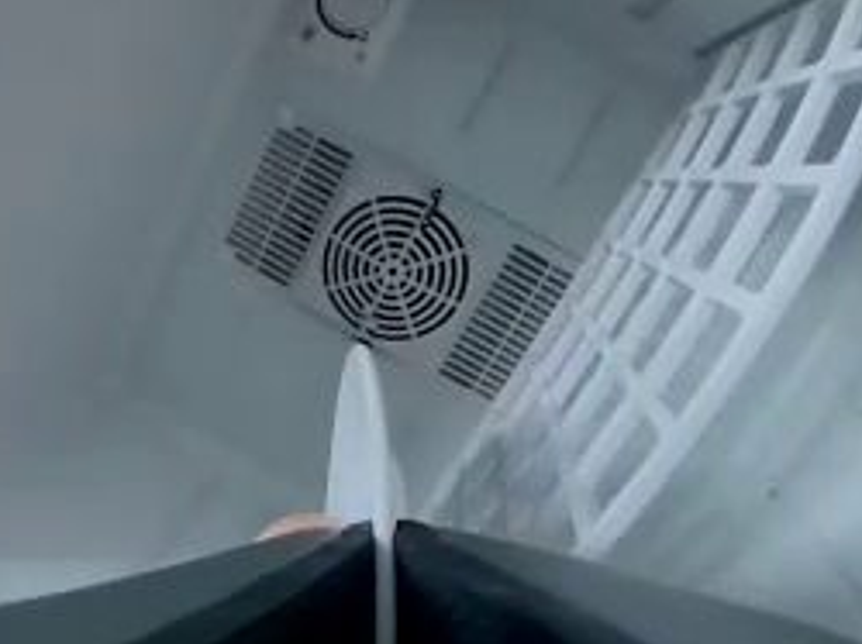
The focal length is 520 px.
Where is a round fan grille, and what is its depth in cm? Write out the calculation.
Location: (398, 266)
Endpoints: (362, 202), (427, 331)
Size in pixels = √((427 - 362)² + (331 - 202)²) = 144 px
Actual size ≈ 7.9 cm
Distance from the camera = focal length · actual size / size in pixels = 520 · 7.9 / 144 = 28.5 cm
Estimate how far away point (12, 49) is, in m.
0.139
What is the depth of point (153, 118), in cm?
23.2
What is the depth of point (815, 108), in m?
0.115
